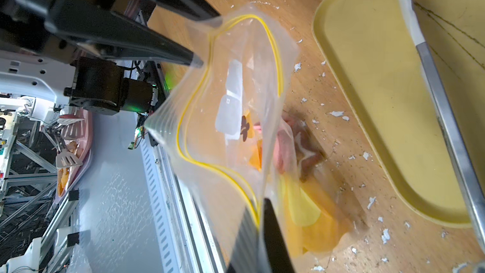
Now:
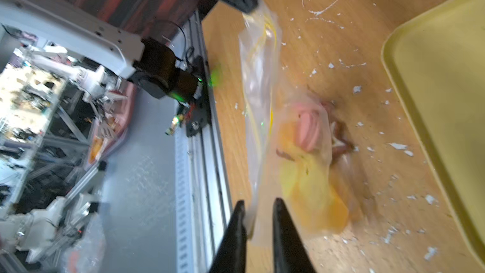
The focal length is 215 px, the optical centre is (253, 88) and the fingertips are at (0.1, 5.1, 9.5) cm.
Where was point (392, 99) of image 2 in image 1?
[327, 71]
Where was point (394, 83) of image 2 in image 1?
[325, 55]
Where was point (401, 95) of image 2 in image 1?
[331, 65]
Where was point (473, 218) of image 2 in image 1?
[397, 163]
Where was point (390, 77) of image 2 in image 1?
[321, 50]
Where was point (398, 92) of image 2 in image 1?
[329, 63]
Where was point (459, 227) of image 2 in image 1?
[387, 174]
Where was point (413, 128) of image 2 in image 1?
[344, 94]
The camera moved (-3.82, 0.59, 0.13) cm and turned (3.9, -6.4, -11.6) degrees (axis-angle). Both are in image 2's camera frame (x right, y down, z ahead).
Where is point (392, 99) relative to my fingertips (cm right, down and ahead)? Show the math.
Match in image 1: (327, 71)
Lens distortion: small
Corrected for the turn = (327, 71) rotated by (-3.9, 6.4, 11.6) degrees = (355, 104)
Disparity in x = 355 - 392 = -37 px
Pixels from centre = 355 - 253 = 102 px
Depth = (focal length * move right - pixels from centre * move ahead) / disparity = (215 * (-3.82) - 102 * 0.13) / (-37) = (-821.3 - 13.26) / (-37) = -834.56 / (-37) = 22.6 cm
Right of the camera = (x - centre x) * depth / focal length = (392 - 253) * 22.6 / 215 = 14.6 cm
Down from the camera = (y - centre y) * depth / focal length = (99 - 88) * 22.6 / 215 = 1.2 cm
From the fingertips = (right, down, depth) - fingertips = (14.6, 1.2, 22.6) - (0.1, 5.1, 9.5) = (14.5, -3.9, 13.1) cm
Is that point where the fingertips would close? no
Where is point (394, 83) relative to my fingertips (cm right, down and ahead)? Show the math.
Match in image 1: (325, 55)
Lens distortion: small
Corrected for the turn = (325, 55) rotated by (-3.9, 6.4, 11.6) degrees = (356, 87)
Disparity in x = 356 - 394 = -38 px
Pixels from centre = 356 - 253 = 103 px
Depth = (focal length * move right - pixels from centre * move ahead) / disparity = (215 * (-3.82) - 103 * 0.13) / (-38) = (-821.3 - 13.39) / (-38) = -834.69 / (-38) = 22.0 cm
Right of the camera = (x - centre x) * depth / focal length = (394 - 253) * 22.0 / 215 = 14.4 cm
Down from the camera = (y - centre y) * depth / focal length = (83 - 88) * 22.0 / 215 = -0.5 cm
From the fingertips = (right, down, depth) - fingertips = (14.4, -0.5, 22.0) - (0.1, 5.1, 9.5) = (14.3, -5.6, 12.5) cm
Is that point where the fingertips would close? no
